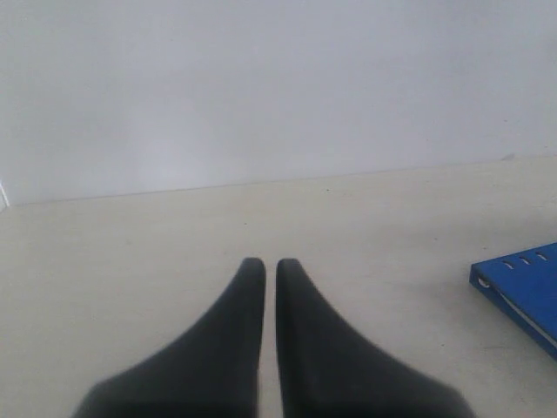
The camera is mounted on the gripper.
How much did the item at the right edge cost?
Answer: The photo doesn't show its price, so I can't tell.
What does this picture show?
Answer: A dark two-fingered gripper reaches over a plain pale beige surface with a whitish wall behind it and a flat blue object partly in view on the right.
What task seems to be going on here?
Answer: Unclear; the gripper isn't holding anything.
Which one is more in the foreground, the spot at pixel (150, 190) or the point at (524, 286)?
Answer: the point at (524, 286)
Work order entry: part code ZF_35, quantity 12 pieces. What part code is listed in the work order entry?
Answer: The part code listed is ZF_35.
